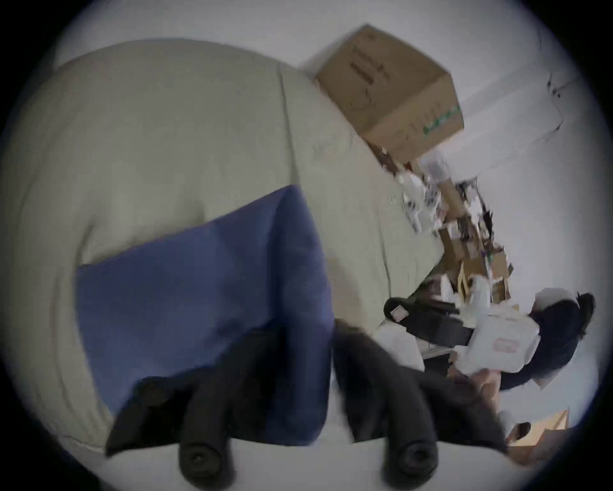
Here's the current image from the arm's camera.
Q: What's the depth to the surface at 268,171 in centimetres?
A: about 26.7 centimeters
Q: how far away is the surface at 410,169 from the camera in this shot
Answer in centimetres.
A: about 96.6 centimeters
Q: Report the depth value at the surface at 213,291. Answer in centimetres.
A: about 15.0 centimeters
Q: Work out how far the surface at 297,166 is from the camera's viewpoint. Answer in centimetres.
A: about 31.5 centimeters
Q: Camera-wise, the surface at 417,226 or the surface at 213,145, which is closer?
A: the surface at 213,145
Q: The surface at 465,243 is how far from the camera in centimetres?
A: about 124.9 centimeters
